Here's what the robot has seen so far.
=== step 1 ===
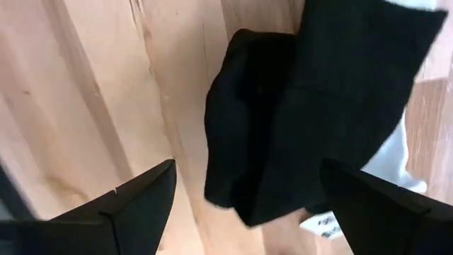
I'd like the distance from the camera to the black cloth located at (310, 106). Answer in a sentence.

The black cloth located at (310, 106) sits about 13.1 centimetres away.

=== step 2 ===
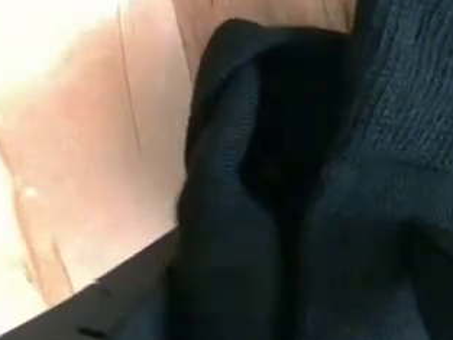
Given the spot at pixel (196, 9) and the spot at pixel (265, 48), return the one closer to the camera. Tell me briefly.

The spot at pixel (265, 48), I think.

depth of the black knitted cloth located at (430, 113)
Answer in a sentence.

I'd estimate 9.1 centimetres.

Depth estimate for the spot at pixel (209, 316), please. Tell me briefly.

8.7 centimetres or so.

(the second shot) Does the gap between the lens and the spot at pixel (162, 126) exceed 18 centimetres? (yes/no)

No.

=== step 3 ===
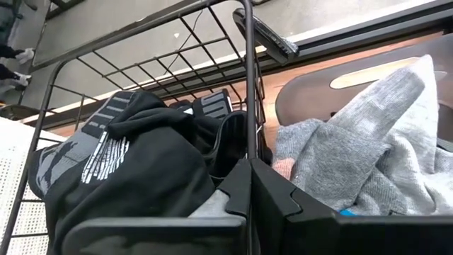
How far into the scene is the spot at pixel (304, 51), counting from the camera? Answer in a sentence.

The depth is 23.6 centimetres.

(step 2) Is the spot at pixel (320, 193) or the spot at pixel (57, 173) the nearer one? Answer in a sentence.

It's the spot at pixel (320, 193).

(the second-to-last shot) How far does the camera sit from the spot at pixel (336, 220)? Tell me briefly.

9.6 centimetres from the camera.

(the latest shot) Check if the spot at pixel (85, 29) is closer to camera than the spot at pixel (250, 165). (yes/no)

No.

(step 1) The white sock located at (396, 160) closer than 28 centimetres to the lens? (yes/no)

Yes.

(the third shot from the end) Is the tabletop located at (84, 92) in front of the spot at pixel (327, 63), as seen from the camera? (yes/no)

No.

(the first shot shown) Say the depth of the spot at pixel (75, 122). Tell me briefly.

Around 16.7 centimetres.

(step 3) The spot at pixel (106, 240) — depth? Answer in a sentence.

The spot at pixel (106, 240) sits about 3.5 centimetres away.

